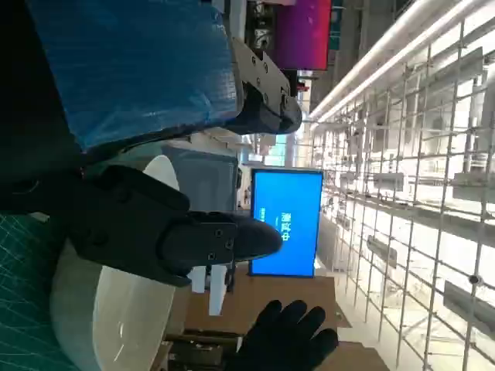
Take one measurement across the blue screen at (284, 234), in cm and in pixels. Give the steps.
True size ≈ 53.6 cm
Endpoints: (283, 276), (287, 169)
Apparent size = √((287 − 283)² + (276 − 169)²) = 107 px
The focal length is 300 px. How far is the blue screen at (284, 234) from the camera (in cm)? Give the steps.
Depth = focal length × true size ÷ apparent size = 300 × 53.6 ÷ 107 = 150.3 cm
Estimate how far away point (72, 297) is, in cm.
21.3
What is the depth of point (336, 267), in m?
5.092
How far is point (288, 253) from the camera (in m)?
1.487
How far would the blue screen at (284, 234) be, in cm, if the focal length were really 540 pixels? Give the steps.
Depth = focal length × true size ÷ apparent size = 540 × 53.6 ÷ 107 = 270.5 cm
